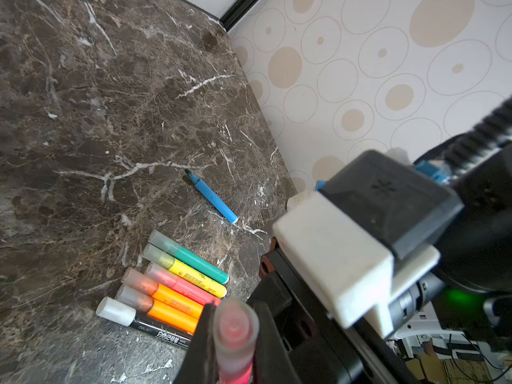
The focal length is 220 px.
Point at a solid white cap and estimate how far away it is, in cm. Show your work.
Location: (115, 311)
Opposite edges: (99, 305), (133, 319)
Size in the image = √((133 - 99)² + (319 - 305)²) = 37 px
Real size ≈ 3.4 cm
Depth = focal length · real size / size in the image = 220 · 3.4 / 37 = 20.2 cm
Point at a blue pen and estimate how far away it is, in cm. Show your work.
Location: (213, 197)
Opposite edges: (185, 169), (235, 222)
Size in the image = √((235 - 185)² + (222 - 169)²) = 73 px
Real size ≈ 12.1 cm
Depth = focal length · real size / size in the image = 220 · 12.1 / 73 = 36.5 cm
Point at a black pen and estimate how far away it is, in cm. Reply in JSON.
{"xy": [162, 333], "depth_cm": 22.3}
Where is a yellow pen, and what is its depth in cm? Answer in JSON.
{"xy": [198, 277], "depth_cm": 27.8}
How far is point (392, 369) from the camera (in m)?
0.100
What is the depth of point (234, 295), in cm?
33.6
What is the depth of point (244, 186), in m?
0.452
